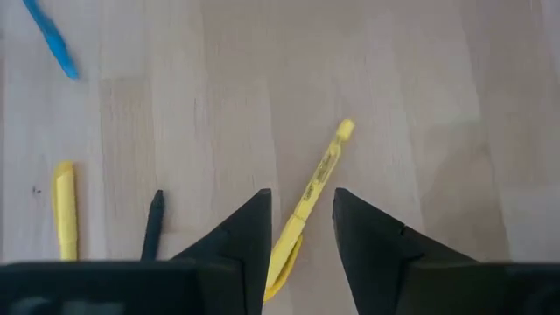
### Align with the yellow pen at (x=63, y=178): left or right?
left

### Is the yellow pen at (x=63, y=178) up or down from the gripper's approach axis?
down

